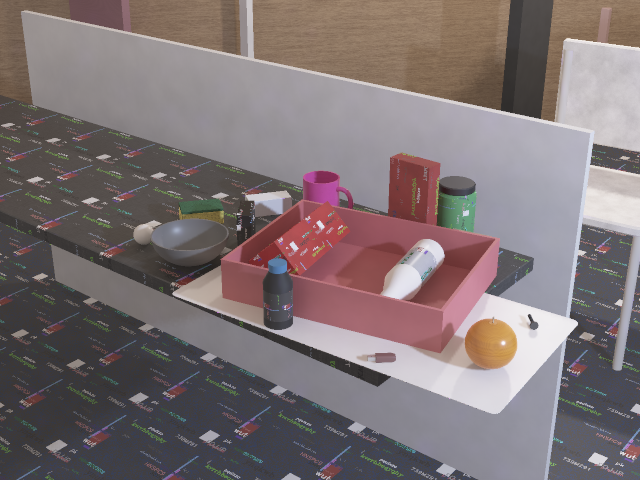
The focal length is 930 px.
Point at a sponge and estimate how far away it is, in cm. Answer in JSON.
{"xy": [202, 210], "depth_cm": 187.8}
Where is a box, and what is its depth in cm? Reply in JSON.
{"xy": [305, 241], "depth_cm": 163.6}
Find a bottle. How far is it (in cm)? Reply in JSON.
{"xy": [413, 270], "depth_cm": 158.6}
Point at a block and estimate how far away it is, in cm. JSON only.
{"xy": [270, 203], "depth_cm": 193.3}
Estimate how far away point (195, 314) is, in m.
2.786
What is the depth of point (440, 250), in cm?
167.8
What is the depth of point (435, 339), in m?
1.448
